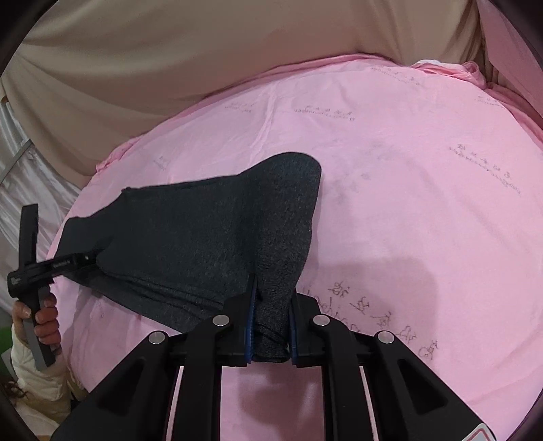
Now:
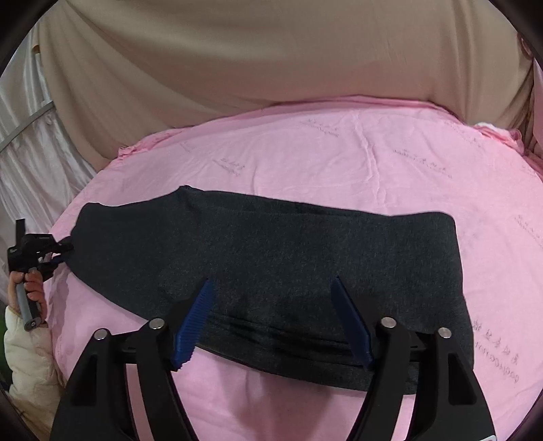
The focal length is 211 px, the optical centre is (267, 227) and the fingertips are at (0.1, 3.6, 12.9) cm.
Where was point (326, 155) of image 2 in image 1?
[232, 132]
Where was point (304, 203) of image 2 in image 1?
[189, 181]
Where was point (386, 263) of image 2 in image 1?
[225, 214]
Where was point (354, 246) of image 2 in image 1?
[204, 207]
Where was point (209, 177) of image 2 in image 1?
[146, 175]
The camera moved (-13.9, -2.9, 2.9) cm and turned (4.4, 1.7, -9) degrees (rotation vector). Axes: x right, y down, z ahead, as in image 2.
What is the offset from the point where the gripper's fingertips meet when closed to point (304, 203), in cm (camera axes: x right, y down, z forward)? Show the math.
Same point in image 1: (189, 181)
Lens distortion: small
Corrected for the turn = (189, 181) rotated by (-4.4, -1.7, 9) degrees = (190, 185)
Shift in x = 190 − 304 = -114 px
Pixels from centre = 190 − 267 = -77 px
Depth = (focal length × move right − pixels from centre × move ahead) / shift = (211 × (-13.9) − (-77) × 2.9) / (-114) = (-2932.9 − (-223.3)) / (-114) = -2709.6 / (-114) = 23.8 cm
Right of the camera = (x − centre x) × depth / focal length = (304 − 267) × 23.8 / 211 = 4.2 cm
Down from the camera = (y − centre y) × depth / focal length = (203 − 227) × 23.8 / 211 = -2.7 cm
From the fingertips = (right, down, depth) − fingertips = (4.2, -2.7, 23.8) − (0.1, 3.6, 12.9) = (4.1, -6.3, 10.9) cm
Between the fingers? no
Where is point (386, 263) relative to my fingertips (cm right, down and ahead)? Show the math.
Same point in image 1: (225, 214)
Lens distortion: too large to triangulate
Estimated depth ≈ 16.2 cm
Right of the camera ≈ 10.5 cm
Down from the camera ≈ 3.1 cm
From the fingertips = (right, down, depth) − fingertips = (10.5, 3.1, 16.2) − (0.1, 3.6, 12.9) = (10.4, -0.5, 3.3) cm
Between the fingers? no
